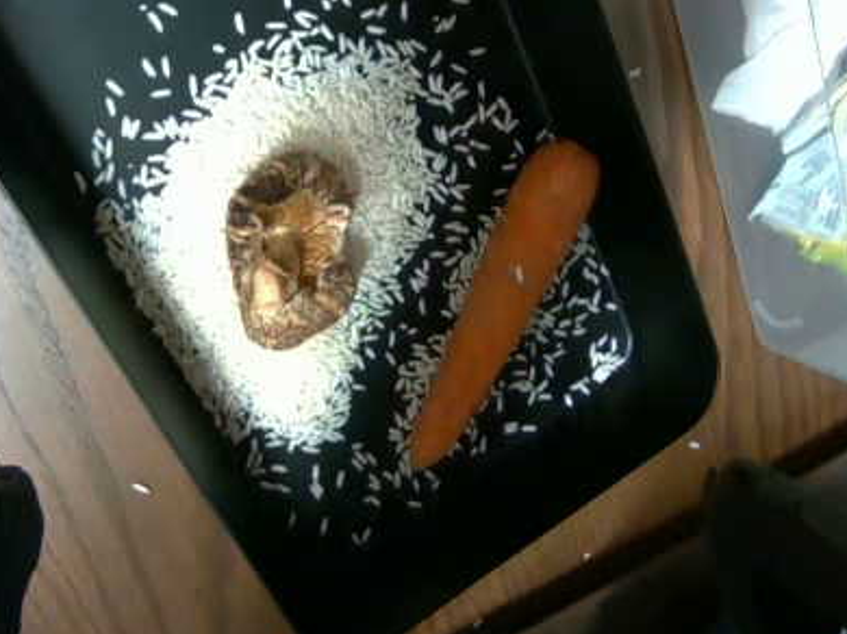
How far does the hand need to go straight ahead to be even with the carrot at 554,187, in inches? Around 6.5 in to go.
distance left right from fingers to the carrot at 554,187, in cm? 6.5 cm to the right, approximately.
